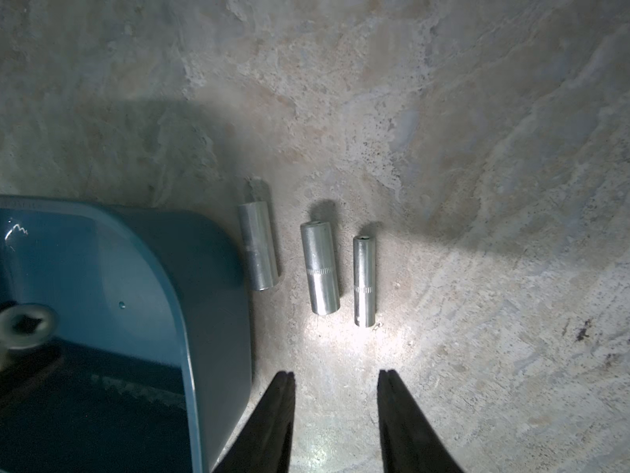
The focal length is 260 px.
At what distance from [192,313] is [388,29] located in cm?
14.6

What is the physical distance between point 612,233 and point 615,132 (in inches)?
1.61

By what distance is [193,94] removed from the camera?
0.511ft

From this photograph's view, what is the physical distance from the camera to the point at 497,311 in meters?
0.132

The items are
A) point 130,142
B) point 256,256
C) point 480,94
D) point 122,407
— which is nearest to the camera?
point 480,94

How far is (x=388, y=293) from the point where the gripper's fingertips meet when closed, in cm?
6.6

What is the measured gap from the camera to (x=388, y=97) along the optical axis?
12.7cm

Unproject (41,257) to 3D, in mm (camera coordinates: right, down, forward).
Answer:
(-210, 15, 216)

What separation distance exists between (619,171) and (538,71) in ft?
0.174

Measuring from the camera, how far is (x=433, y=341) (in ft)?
0.475

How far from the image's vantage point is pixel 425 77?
12.1 cm

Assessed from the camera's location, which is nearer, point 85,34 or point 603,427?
point 603,427

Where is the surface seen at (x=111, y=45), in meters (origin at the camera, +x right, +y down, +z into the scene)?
(-0.122, -0.106, 0.165)

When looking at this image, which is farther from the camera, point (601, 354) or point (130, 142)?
point (130, 142)

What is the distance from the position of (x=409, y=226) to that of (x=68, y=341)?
280 mm

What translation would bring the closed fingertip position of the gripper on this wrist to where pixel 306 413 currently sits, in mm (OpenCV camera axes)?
(-11, 61, 85)

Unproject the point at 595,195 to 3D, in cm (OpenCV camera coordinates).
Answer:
(12.5, -1.7, 11.0)

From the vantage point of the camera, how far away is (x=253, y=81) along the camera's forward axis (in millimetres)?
144

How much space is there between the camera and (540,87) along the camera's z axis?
0.357 feet

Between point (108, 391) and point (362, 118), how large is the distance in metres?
0.258

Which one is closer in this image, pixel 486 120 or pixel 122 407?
pixel 486 120

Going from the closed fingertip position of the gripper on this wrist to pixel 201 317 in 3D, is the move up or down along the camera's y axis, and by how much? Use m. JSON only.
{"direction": "up", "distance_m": 0.017}

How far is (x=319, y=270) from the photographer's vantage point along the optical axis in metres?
0.140

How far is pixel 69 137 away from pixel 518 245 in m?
0.281

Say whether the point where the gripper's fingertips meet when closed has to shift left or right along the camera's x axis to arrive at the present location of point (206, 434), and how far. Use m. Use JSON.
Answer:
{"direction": "left", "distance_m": 0.052}

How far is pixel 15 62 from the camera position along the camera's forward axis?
0.187 meters

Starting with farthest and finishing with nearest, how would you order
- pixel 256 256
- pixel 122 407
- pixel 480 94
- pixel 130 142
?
pixel 122 407 > pixel 130 142 > pixel 256 256 > pixel 480 94
